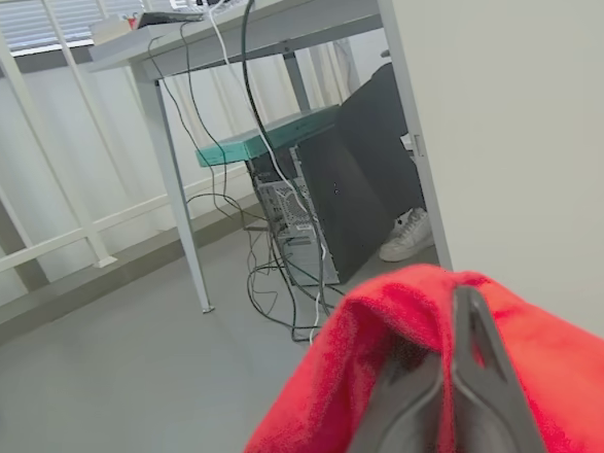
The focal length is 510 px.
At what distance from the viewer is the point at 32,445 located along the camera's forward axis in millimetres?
1402

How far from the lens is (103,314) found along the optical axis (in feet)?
7.25

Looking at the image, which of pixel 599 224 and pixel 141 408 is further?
pixel 141 408

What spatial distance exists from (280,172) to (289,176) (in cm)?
2.9

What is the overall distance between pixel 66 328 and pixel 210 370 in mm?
1018

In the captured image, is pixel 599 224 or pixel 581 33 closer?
pixel 581 33

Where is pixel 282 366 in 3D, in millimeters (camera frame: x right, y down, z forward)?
(-47, 350, 1298)

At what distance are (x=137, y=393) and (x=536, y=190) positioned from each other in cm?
119.5

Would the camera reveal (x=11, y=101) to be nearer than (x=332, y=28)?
No

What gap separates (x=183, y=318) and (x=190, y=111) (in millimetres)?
1144

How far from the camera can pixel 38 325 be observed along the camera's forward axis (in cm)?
237.5

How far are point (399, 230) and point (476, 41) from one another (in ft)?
3.83

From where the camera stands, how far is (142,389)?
4.829 ft

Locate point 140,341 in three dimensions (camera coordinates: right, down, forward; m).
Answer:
(-0.501, 0.374, 1.787)

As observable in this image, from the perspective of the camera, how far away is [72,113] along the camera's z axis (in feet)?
9.12

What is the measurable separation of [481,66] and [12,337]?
7.420ft

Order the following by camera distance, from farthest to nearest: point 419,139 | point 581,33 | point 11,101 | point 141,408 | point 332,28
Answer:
point 11,101 > point 141,408 > point 332,28 > point 419,139 > point 581,33

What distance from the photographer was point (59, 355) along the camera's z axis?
194.4 cm

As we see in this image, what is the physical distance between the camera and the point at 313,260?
168.6cm

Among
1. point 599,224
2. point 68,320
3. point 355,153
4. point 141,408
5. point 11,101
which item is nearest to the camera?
point 599,224

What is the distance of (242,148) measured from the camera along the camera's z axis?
56.50 inches

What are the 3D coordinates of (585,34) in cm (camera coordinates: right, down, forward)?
(33.5, -23.6, 55.5)

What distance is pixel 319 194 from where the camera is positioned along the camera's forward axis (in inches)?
63.44
